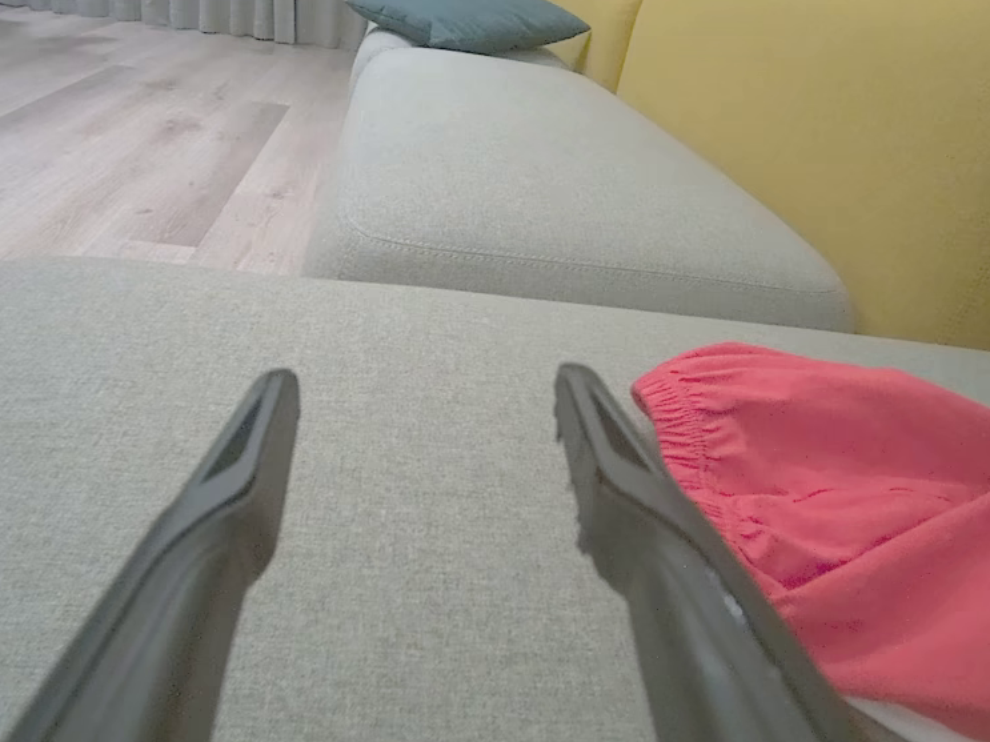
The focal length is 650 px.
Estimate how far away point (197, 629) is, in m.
0.07
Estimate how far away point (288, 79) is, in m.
2.68
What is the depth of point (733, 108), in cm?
101.4
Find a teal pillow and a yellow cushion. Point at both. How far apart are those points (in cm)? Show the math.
Teal pillow: pixel (484, 17), depth ~ 156.9 cm
Yellow cushion: pixel (988, 104), depth ~ 57.2 cm
Gap across the image ~ 66.4 cm
Depth gap = 156.9 - 57.2 = 99.7 cm
Distance = sqrt(gap across the image**2 + depth gap**2) = sqrt(66.4**2 + 99.7**2) = 119.8 cm
